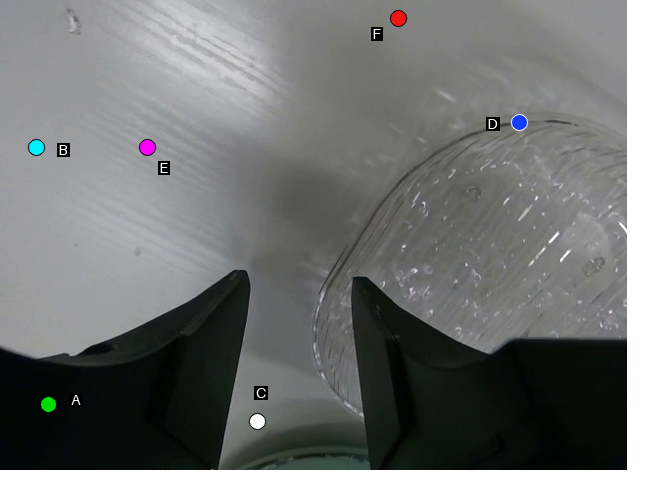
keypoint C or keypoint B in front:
keypoint B
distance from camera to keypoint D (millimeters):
136
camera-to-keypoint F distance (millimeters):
123
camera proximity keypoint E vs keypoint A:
keypoint A
